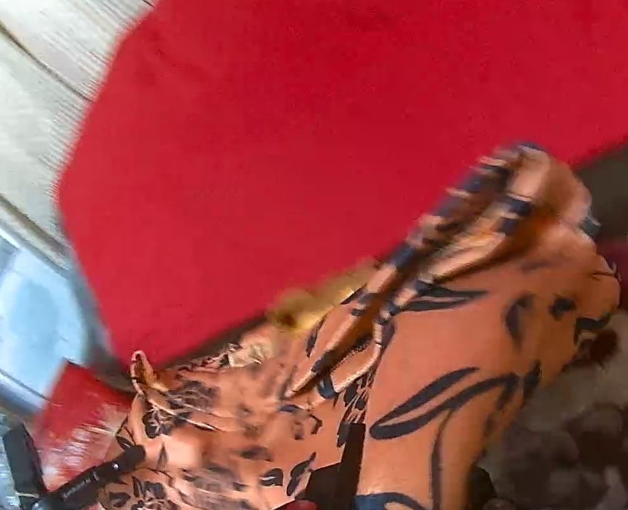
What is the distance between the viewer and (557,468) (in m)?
0.150

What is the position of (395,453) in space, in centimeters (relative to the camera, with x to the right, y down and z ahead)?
(1.7, 4.3, 7.6)

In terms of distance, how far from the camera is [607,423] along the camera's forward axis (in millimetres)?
146

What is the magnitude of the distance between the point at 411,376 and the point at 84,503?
370mm

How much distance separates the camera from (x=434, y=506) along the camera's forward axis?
66 mm

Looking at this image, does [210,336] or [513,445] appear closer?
[513,445]

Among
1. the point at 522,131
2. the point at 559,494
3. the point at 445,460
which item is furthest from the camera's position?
the point at 522,131

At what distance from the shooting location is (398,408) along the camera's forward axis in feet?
0.276

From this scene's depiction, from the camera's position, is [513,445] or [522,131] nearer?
[513,445]

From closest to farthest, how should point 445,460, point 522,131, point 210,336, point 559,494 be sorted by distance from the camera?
point 445,460 → point 559,494 → point 522,131 → point 210,336

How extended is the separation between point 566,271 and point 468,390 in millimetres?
48

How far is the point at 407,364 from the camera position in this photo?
0.298 feet

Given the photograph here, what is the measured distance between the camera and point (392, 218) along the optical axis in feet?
1.057

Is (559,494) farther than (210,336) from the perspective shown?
No

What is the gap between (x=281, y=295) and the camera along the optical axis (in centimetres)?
42.4

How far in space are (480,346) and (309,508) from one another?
0.055 meters

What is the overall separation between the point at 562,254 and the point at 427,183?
206mm

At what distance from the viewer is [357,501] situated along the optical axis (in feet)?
0.243

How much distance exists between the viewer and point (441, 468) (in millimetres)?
70

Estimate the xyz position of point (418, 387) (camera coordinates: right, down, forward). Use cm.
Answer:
(2.4, 3.0, 8.4)

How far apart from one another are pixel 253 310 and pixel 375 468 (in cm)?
39.1

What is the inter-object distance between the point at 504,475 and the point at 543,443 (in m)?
0.028

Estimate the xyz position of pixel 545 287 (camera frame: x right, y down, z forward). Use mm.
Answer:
(61, 7, 91)
